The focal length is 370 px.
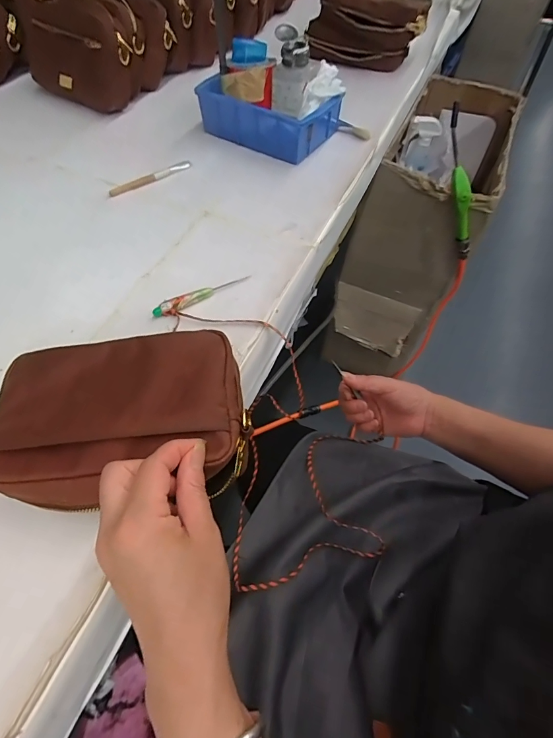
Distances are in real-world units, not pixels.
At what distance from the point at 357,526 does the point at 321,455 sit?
0.108 m

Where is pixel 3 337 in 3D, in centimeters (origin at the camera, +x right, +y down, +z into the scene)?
(-29.4, -3.4, 40.3)

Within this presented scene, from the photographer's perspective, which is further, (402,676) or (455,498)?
(455,498)

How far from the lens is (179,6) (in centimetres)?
67.1

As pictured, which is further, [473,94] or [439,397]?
[473,94]

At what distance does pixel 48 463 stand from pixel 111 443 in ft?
0.148

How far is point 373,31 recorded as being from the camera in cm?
70.7

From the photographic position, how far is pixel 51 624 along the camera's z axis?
0.856ft

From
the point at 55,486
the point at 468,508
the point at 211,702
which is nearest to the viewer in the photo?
the point at 211,702

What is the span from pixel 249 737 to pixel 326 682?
8.62 inches

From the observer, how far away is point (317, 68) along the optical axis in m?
0.557

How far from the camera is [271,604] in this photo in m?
0.394

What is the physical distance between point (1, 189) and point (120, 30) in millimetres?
317

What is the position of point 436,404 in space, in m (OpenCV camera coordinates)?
(0.191, 0.043, 0.446)

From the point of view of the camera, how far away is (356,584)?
437mm

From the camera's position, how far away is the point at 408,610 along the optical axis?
1.179 ft

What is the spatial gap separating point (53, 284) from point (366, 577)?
509 millimetres

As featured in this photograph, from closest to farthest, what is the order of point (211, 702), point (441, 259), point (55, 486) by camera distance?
point (211, 702)
point (55, 486)
point (441, 259)

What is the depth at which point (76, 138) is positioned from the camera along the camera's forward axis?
623 mm

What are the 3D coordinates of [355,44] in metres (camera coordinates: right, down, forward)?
(0.152, -0.623, 0.718)

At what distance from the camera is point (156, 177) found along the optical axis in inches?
21.51

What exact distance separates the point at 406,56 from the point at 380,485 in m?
0.832

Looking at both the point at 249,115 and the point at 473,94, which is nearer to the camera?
the point at 249,115
